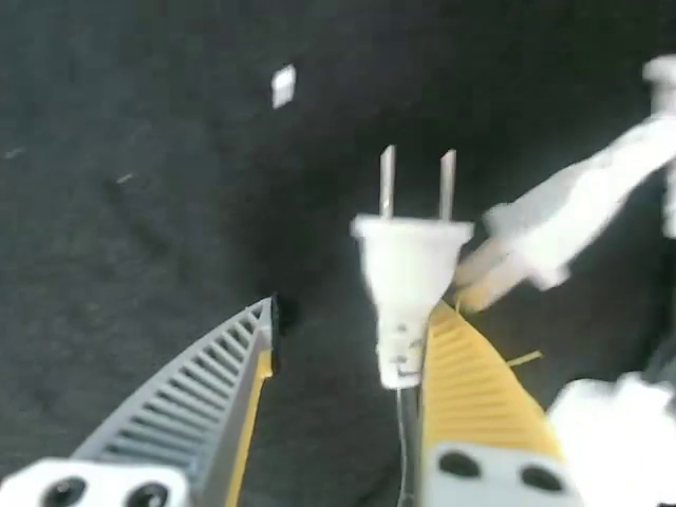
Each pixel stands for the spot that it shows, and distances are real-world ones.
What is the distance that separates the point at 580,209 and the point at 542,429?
5.1 cm

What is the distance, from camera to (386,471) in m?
0.150

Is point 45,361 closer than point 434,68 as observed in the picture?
No

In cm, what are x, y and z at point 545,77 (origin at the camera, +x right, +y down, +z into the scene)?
(4.6, -3.6, 10.2)

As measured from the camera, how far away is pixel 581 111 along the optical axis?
0.105 meters

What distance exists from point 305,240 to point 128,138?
46 millimetres

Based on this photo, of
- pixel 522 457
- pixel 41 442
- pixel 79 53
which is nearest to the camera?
pixel 522 457

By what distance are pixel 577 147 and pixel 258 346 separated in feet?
0.277

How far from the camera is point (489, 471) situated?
0.075 meters

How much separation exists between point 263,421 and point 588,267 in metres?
0.097

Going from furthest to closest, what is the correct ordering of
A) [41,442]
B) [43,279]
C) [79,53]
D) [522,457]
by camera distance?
[41,442], [43,279], [79,53], [522,457]

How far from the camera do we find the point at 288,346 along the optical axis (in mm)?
130

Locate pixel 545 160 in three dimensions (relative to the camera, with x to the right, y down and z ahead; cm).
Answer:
(5.0, -2.0, 10.9)

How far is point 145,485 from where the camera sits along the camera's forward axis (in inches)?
2.77

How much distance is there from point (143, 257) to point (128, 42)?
48mm

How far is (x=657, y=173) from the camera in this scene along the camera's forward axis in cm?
10.9

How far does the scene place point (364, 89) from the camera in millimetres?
102

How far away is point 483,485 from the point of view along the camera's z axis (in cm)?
7.2

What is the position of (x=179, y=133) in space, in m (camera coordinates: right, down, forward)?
(-0.032, -0.025, 0.106)

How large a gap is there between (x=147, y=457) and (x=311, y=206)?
6.1cm

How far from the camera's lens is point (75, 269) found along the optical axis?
4.68 inches

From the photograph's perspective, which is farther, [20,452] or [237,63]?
[20,452]
